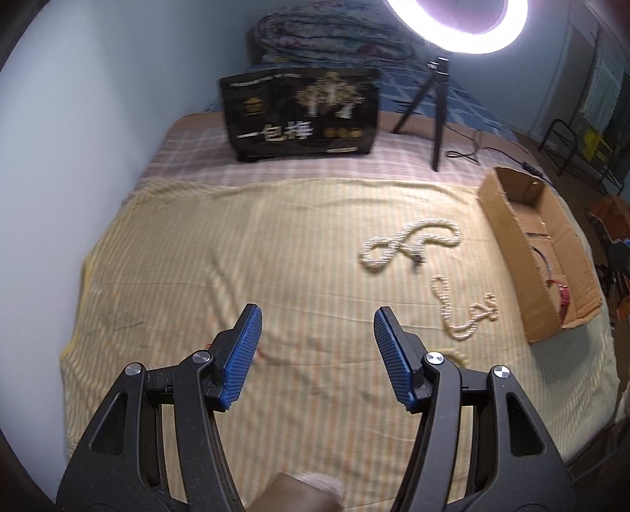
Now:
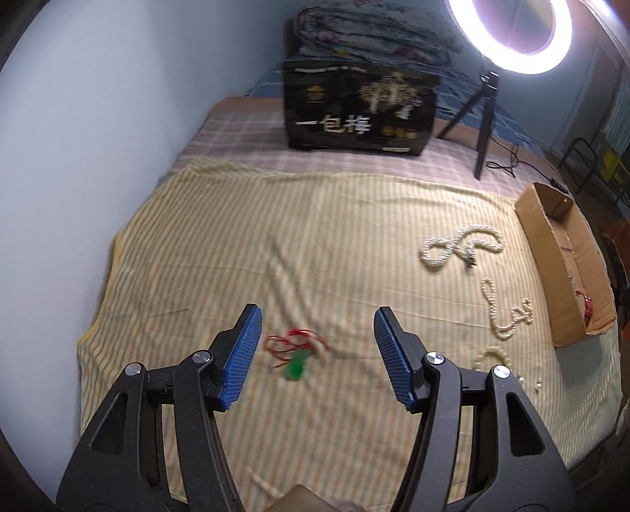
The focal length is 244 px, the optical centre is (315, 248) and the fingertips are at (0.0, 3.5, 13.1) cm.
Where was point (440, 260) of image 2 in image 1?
[381, 261]
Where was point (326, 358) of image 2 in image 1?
[261, 365]
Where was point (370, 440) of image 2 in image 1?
[309, 445]
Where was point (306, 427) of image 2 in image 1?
[247, 431]
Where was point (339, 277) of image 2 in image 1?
[273, 286]
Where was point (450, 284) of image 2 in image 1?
[394, 285]
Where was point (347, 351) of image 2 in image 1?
[280, 357]
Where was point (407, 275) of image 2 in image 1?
[345, 278]
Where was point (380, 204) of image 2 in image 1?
[320, 208]
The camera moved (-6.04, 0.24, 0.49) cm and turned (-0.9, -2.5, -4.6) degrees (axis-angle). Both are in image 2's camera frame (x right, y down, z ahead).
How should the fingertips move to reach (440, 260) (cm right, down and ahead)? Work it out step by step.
Same point in image 1: (381, 261)
Lens distortion: too large to triangulate
Estimated depth ≈ 25.3 cm
Right of the camera ≈ 14.4 cm
Down from the camera ≈ 1.4 cm
Offset = (right, down, depth) − fingertips = (14.4, 1.4, 25.3) − (0.0, 3.5, 13.1) = (14.4, -2.1, 12.2) cm
If I closed now, would that point be between the fingertips? no
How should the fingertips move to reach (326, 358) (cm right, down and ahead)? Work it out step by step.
Same point in image 1: (261, 365)
Lens distortion: too large to triangulate
Estimated depth ≈ 20.4 cm
Right of the camera ≈ 1.0 cm
Down from the camera ≈ 10.0 cm
Offset = (right, down, depth) − fingertips = (1.0, 10.0, 20.4) − (0.0, 3.5, 13.1) = (1.0, 6.5, 7.3) cm
If I closed now, would that point be between the fingertips? no
